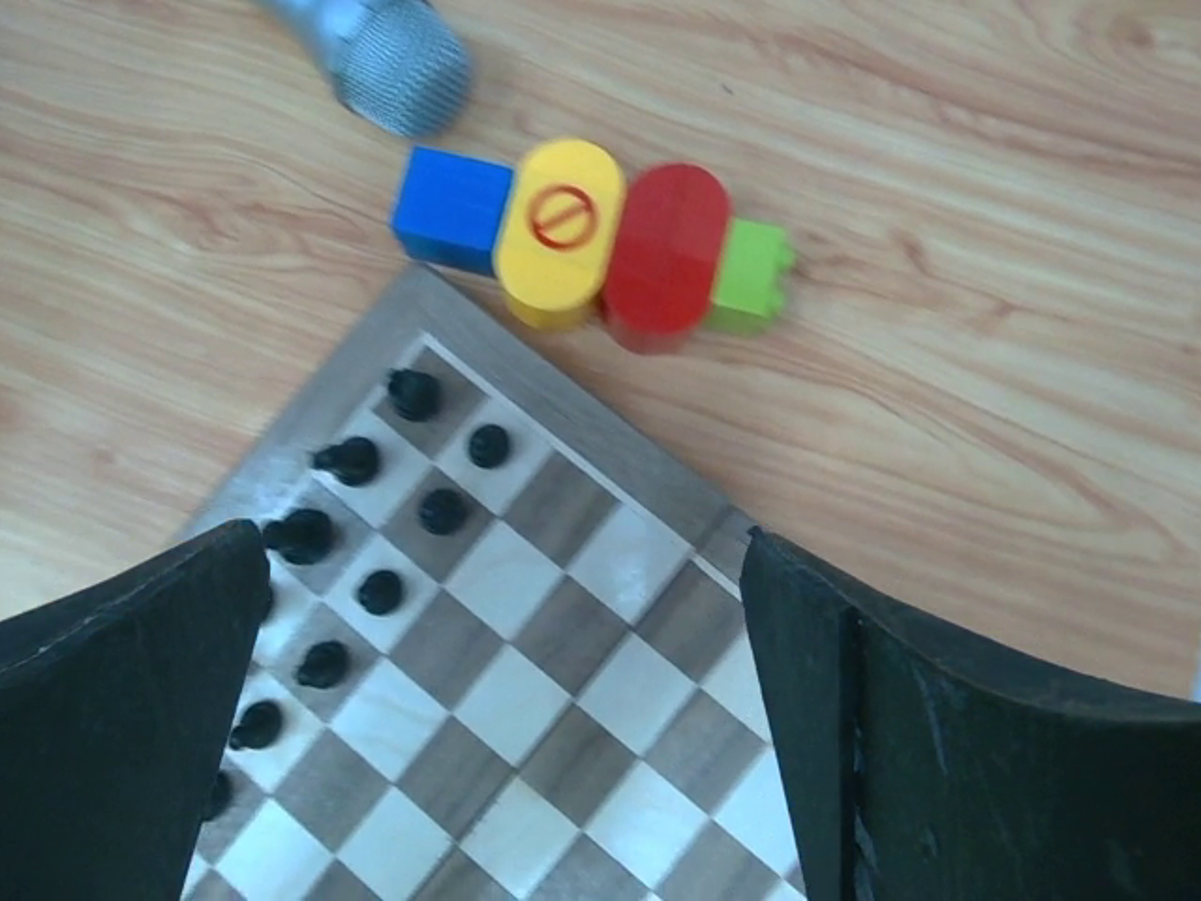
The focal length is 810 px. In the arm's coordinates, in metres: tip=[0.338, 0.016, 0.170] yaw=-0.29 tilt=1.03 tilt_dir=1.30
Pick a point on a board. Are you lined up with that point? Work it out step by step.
Board: pixel (532, 759)
Spot straight below the gripper: (535, 555)
Offset right in the image ≈ -0.002 m
Offset up in the image ≈ -0.068 m
Image right, in the arm's axes = (cos(yaw), sin(yaw)) = (cos(-0.29), sin(-0.29)) = (0.958, -0.286)
Image up, in the arm's axes = (-sin(yaw), cos(yaw)) = (0.286, 0.958)
Move = offset right * image right + offset up * image up = -0.002 * (0.958, -0.286) + (-0.068) * (0.286, 0.958) = (-0.021, -0.065) m
Target = tip + move = (0.338, 0.016) + (-0.021, -0.065) = (0.317, -0.049) m
Distance to move = sqrt((-0.021)^2 + (-0.065)^2) = 0.068 m
Lined up (within 0.02 m)? 0.068 >= 0.02, so no
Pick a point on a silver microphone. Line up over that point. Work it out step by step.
Silver microphone: pixel (389, 55)
Spot straight below the gripper: (535, 555)
Offset right in the image ≈ -0.048 m
Offset up in the image ≈ 0.172 m
Image right, in the arm's axes = (cos(yaw), sin(yaw)) = (cos(-0.29), sin(-0.29)) = (0.958, -0.286)
Image up, in the arm's axes = (-sin(yaw), cos(yaw)) = (0.286, 0.958)
Move = offset right * image right + offset up * image up = -0.048 * (0.958, -0.286) + 0.172 * (0.286, 0.958) = (0.003, 0.179) m
Target = tip + move = (0.338, 0.016) + (0.003, 0.179) = (0.341, 0.195) m
Distance to move = sqrt(0.003^2 + 0.179^2) = 0.179 m
Lined up before moving (within 0.02 m)? 0.179 >= 0.02, so no
